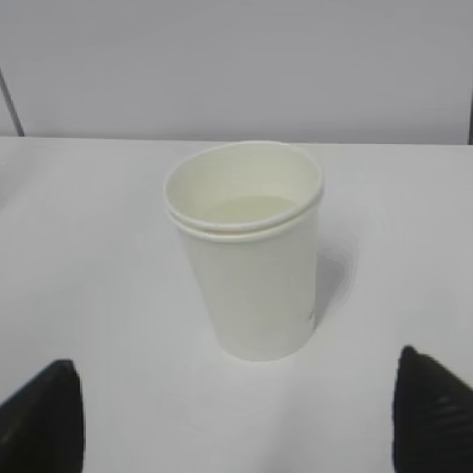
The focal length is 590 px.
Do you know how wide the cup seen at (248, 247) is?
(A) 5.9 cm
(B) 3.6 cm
A
